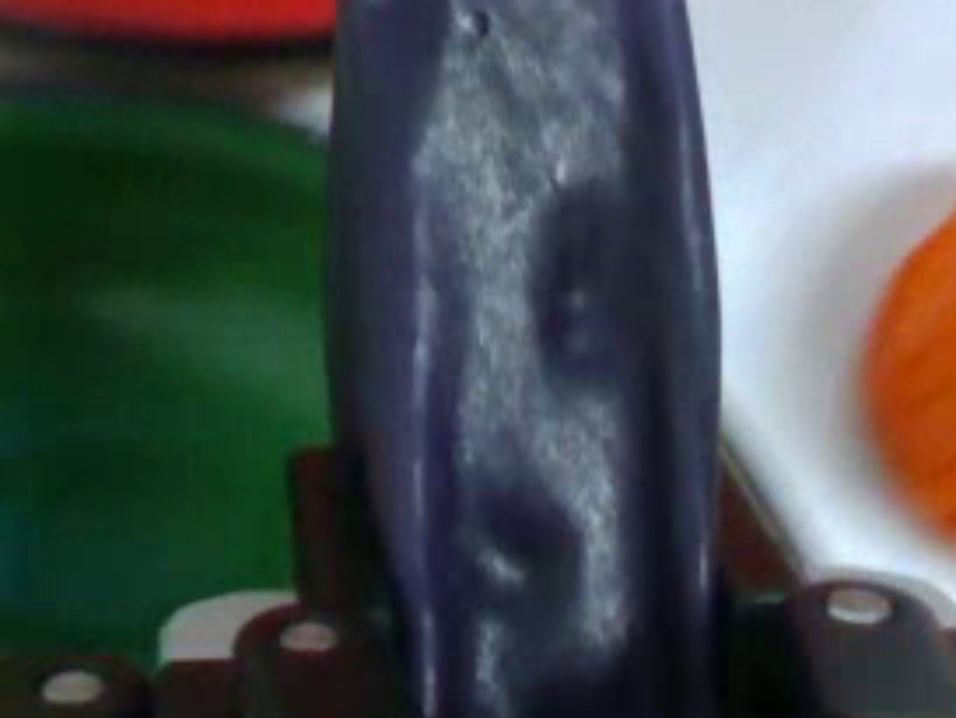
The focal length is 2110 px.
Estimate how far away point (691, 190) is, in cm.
16.9
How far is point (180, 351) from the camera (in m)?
0.29
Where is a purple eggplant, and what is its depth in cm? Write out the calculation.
Position in the image: (523, 215)
Endpoints: (334, 189), (705, 176)
Span in pixels = √((705 − 334)² + (189 − 176)²) = 371 px
Physical span ≈ 2.9 cm
Depth = focal length × physical span ÷ span in pixels = 2110 × 2.9 ÷ 371 = 16.5 cm
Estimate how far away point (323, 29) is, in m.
0.27
